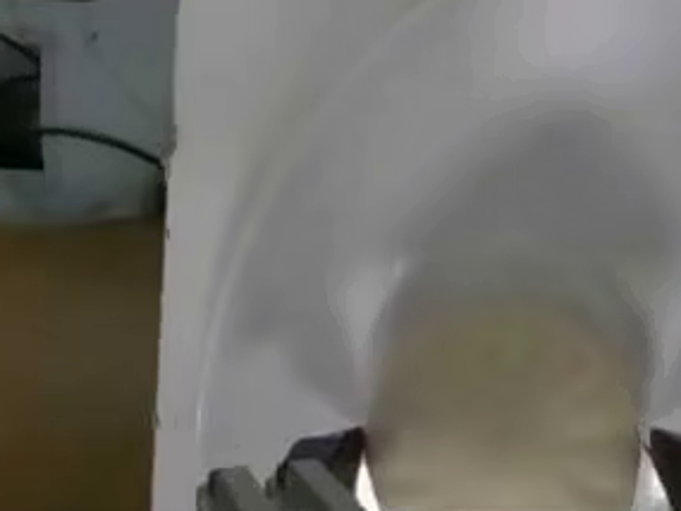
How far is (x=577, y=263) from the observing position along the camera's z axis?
0.759ft

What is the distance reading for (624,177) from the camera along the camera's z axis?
22.8 centimetres

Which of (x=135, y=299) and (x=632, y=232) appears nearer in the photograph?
(x=632, y=232)

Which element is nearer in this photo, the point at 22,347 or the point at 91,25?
the point at 91,25

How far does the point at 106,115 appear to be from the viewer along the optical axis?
803 mm

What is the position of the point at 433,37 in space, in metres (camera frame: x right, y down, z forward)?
(0.028, -0.064, 0.228)

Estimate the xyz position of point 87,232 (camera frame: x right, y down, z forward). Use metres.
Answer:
(-0.317, -0.029, 1.070)

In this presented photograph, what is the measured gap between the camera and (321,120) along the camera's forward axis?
9.30 inches

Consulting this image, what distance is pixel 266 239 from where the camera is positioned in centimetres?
24.3

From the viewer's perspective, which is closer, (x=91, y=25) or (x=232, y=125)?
(x=232, y=125)

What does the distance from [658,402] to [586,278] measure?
4.4cm

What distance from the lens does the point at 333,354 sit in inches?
9.61

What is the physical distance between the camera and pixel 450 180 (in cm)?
23.6

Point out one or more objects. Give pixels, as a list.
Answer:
- bun (500,416)

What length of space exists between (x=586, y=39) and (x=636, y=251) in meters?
0.065

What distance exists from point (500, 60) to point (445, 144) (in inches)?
1.16

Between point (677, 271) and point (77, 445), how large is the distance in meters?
0.988

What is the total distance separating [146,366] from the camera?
41.62 inches
